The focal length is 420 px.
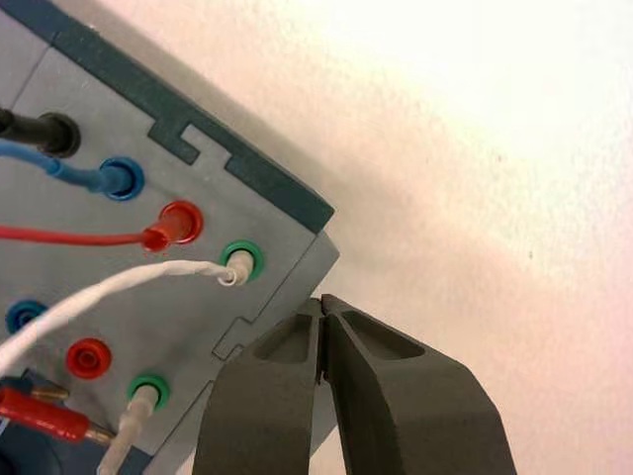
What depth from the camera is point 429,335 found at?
0.757 feet

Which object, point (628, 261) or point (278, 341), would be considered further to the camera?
point (628, 261)

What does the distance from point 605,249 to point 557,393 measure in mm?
84

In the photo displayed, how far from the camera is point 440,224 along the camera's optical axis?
22.0cm

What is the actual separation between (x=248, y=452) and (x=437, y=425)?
32mm

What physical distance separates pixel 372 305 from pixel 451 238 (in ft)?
0.176

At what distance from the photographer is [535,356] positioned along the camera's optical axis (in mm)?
238

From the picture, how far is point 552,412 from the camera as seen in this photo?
24.5 cm

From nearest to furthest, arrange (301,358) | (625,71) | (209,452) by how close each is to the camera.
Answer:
1. (209,452)
2. (301,358)
3. (625,71)

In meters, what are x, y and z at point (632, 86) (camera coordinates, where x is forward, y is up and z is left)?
(0.214, 0.074, -0.154)

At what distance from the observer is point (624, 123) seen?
217mm

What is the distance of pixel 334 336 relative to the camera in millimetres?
113

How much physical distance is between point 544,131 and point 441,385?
18.2 centimetres

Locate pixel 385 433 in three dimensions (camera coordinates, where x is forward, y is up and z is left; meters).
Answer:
(0.074, -0.034, -0.012)

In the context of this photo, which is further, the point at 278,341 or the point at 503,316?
the point at 503,316

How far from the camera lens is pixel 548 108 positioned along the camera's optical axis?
0.698 ft

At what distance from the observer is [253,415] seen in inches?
2.76

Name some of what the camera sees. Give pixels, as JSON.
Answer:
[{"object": "green sockets", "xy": [239, 259]}]
